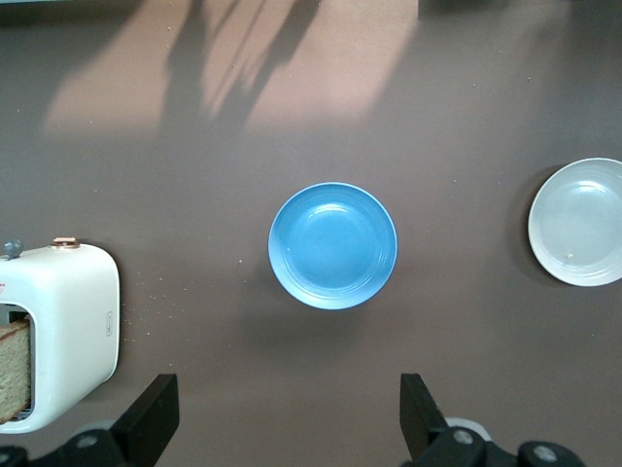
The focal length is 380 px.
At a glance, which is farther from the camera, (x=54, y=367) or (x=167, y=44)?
(x=167, y=44)

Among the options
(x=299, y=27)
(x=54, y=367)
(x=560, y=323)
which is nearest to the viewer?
(x=54, y=367)

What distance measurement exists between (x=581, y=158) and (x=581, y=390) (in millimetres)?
386

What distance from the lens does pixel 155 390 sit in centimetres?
13.3

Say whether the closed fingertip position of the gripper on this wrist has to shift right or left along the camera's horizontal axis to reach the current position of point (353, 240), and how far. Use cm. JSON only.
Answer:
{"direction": "right", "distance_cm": 7.2}

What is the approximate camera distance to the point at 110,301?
57.9 centimetres

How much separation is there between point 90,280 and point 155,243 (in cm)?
11.1

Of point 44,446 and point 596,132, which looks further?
point 44,446

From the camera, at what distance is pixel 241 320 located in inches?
24.49

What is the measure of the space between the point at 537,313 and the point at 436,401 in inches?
8.74

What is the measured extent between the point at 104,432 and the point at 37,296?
0.441m

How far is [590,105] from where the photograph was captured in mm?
582

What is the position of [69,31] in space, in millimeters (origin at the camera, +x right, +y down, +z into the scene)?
(-379, -319, 579)

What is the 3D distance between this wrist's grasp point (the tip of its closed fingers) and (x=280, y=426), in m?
0.545

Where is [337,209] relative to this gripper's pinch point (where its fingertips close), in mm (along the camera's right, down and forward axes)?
(47, -106, 430)

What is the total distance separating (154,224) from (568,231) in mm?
664

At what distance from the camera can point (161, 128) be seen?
23.31 inches

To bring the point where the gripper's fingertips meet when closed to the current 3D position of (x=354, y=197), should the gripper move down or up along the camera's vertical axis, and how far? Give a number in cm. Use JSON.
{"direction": "up", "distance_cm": 12.4}

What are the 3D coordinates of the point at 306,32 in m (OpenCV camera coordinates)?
(-0.012, -0.315, 0.576)

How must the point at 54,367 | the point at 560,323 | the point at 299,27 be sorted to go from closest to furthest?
the point at 54,367
the point at 299,27
the point at 560,323

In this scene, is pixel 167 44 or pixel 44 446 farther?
pixel 44 446

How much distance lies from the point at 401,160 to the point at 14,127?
0.618 metres

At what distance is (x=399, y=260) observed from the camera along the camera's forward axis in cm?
61.0

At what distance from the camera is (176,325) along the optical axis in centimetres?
62.4

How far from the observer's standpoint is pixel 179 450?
0.647m

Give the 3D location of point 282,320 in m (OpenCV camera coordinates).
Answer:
(-0.052, 0.137, 0.622)

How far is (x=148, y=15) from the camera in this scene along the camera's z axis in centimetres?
57.5
